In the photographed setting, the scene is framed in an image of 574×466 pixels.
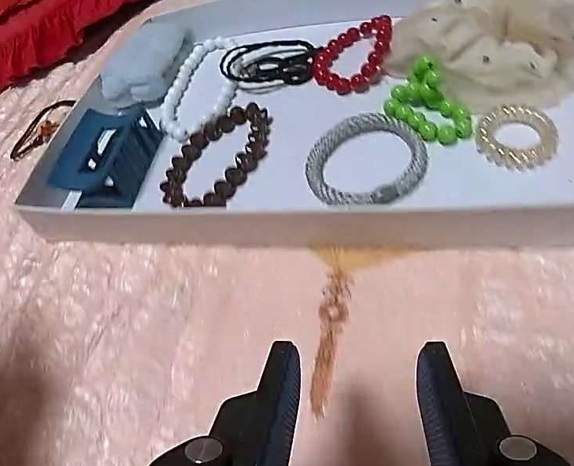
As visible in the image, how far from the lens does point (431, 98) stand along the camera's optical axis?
0.776ft

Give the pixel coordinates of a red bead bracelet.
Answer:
(353, 54)

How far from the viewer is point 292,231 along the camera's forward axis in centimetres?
21.1

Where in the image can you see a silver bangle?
(367, 159)

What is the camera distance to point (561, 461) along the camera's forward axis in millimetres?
66

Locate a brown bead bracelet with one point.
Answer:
[215,156]

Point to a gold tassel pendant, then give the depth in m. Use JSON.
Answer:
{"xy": [332, 305], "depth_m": 0.197}

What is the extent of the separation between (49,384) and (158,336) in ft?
0.217

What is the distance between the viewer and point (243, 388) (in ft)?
0.606

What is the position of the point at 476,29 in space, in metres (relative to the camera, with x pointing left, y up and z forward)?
(-0.106, 0.118, 0.245)

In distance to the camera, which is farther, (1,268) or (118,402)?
(1,268)

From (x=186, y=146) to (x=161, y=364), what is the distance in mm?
129

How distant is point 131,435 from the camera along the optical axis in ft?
0.605

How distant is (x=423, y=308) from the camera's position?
0.603 feet

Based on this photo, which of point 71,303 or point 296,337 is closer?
point 296,337

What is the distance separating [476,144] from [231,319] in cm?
14.4

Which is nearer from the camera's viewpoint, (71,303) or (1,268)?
(71,303)

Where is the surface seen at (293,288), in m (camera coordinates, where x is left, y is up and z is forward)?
(-0.003, -0.024, 0.208)

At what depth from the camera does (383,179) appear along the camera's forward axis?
0.744ft

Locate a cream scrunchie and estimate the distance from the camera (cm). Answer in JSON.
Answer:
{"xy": [490, 38], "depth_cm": 24.3}

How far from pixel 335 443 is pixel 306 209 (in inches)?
3.63

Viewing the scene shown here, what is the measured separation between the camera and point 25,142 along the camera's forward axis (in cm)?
37.0

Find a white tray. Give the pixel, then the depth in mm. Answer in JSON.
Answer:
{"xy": [346, 223], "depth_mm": 199}
